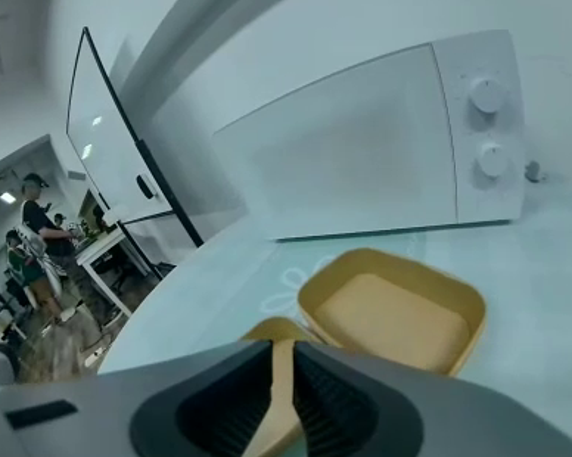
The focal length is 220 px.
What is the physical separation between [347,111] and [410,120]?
3.16 inches

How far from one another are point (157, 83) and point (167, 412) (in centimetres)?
134.1

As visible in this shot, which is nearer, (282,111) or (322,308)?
(322,308)

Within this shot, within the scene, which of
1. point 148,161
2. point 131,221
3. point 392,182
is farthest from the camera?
point 131,221

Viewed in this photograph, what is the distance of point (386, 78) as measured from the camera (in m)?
0.223

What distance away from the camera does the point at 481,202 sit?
247mm

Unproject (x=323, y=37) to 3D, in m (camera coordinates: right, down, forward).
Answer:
(0.106, -0.534, 0.511)

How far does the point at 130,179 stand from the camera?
3.200 feet

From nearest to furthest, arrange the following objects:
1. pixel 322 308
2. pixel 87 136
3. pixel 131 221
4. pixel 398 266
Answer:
pixel 398 266, pixel 322 308, pixel 87 136, pixel 131 221

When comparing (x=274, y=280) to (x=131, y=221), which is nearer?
(x=274, y=280)

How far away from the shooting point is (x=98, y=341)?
171.3cm

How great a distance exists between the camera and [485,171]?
216 mm

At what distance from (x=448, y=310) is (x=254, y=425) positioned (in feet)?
0.670

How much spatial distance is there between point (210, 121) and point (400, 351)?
3.412 ft

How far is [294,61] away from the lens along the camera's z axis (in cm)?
59.3

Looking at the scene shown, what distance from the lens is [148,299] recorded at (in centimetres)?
48.5

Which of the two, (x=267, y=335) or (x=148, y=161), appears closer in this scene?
(x=267, y=335)

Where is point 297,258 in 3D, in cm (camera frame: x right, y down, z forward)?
(2.0, 5.5, 40.0)

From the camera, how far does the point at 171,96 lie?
0.934 metres

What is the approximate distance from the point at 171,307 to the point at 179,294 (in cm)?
4.0

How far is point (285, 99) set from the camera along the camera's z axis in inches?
11.37

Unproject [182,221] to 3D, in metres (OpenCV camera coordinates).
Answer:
(-0.440, -0.030, 0.892)

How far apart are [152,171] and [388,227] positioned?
86.6cm
